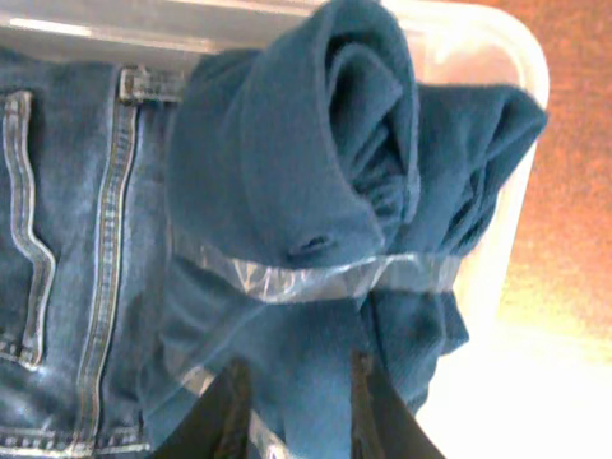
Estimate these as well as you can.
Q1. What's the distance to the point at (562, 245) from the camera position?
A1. 28.0 centimeters

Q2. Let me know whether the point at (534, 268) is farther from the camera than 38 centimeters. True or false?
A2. false

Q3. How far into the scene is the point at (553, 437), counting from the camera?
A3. 29.0 centimeters

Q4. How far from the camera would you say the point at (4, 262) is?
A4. 21.2 centimeters

